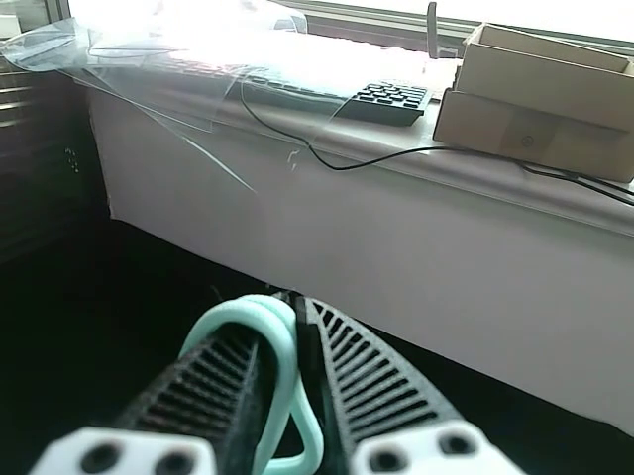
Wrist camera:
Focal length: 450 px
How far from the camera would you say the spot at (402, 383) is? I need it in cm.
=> 9.3 cm.
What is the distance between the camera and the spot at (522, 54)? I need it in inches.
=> 14.6 in.
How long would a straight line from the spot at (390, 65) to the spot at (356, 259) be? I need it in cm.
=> 30.7 cm.
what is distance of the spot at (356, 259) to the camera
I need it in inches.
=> 20.1 in.
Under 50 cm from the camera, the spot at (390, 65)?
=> No.
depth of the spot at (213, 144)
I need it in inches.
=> 20.7 in.
